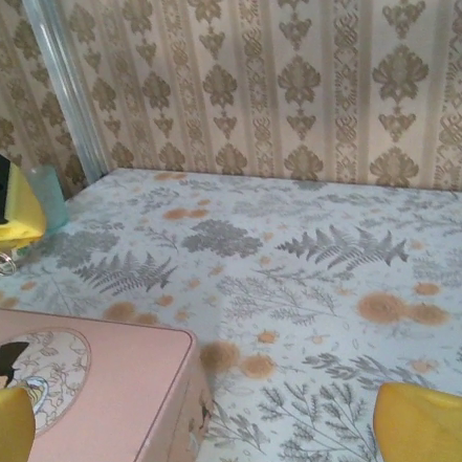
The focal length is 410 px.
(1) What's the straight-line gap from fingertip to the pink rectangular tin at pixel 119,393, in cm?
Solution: 20.4 cm, roughly.
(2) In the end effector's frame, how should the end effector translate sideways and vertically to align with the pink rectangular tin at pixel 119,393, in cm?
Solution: It's 5.4 cm left and 13.5 cm down.
